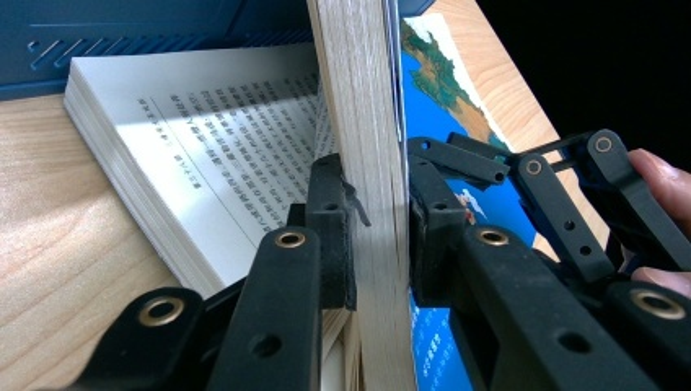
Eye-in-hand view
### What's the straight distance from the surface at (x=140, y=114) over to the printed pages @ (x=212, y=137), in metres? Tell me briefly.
The 3D distance between the surface at (x=140, y=114) and the printed pages @ (x=212, y=137) comes to 0.027 metres.

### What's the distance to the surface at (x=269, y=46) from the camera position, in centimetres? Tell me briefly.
In camera coordinates, the surface at (x=269, y=46) has a depth of 18.3 centimetres.

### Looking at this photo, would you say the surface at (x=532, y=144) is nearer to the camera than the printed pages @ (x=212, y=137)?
no

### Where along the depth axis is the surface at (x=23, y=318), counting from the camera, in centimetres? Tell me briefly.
In this image, the depth of the surface at (x=23, y=318) is roughly 10.4 centimetres.

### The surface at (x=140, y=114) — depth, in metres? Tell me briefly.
The camera sees the surface at (x=140, y=114) at a depth of 0.128 metres.

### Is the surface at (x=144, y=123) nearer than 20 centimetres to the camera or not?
yes

